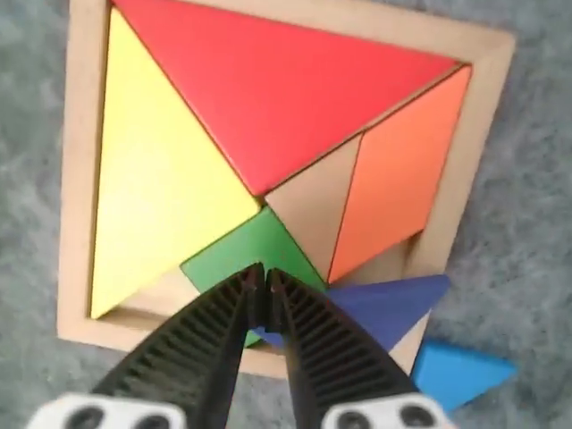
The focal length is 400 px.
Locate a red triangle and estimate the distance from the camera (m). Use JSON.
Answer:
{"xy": [278, 89], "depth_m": 0.116}

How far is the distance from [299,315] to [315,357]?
15mm

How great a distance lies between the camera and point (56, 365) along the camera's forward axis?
0.15m

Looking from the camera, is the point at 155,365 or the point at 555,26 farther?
the point at 555,26

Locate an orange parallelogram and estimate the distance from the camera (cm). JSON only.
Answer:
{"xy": [398, 171], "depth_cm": 12.1}

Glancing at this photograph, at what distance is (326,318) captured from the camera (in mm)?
103

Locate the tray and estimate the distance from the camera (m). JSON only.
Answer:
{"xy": [76, 179], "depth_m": 0.125}

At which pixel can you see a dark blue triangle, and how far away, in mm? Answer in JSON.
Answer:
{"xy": [384, 305], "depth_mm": 121}

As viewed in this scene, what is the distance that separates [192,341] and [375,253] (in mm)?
64

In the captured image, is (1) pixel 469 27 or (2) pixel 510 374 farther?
(2) pixel 510 374

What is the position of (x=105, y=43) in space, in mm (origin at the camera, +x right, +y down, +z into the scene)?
(-49, -47, 114)

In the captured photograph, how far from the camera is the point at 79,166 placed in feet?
0.41

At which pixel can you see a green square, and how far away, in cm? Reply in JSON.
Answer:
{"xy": [255, 255], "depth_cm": 12.9}

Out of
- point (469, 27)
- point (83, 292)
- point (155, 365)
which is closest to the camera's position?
point (155, 365)

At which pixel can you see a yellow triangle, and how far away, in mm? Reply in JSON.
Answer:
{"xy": [153, 197], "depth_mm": 126}

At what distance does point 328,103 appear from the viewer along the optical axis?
0.12 m

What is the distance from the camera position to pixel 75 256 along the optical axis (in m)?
0.13

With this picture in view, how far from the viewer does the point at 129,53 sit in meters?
0.12

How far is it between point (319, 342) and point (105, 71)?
0.10m

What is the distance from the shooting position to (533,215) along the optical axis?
0.437 ft

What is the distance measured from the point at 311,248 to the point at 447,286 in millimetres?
43

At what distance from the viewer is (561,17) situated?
11.8cm

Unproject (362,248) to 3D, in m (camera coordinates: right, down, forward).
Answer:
(0.026, 0.012, 0.128)
